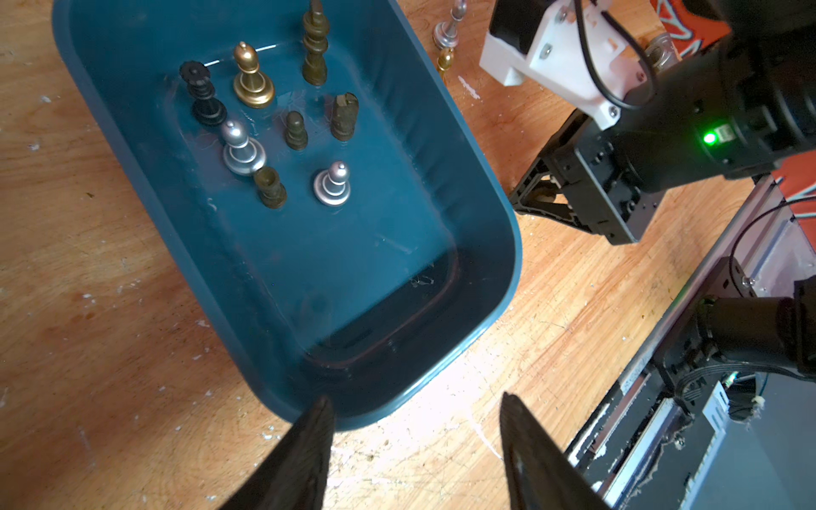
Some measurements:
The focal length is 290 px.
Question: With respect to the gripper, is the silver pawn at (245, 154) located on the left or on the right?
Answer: left

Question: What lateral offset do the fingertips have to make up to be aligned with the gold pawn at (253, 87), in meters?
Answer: 0.106 to the left

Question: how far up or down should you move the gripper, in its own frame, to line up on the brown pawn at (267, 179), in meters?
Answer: 0.045 up

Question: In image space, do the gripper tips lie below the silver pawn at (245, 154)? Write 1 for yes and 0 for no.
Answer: 1

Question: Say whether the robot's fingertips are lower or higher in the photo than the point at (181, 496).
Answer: higher

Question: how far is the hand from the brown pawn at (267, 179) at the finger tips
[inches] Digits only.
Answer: 5.7

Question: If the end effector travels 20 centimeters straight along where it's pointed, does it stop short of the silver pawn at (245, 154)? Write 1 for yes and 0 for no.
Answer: 0

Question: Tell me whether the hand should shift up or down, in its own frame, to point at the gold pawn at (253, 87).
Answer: up

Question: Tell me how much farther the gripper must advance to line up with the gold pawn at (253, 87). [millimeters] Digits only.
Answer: 153

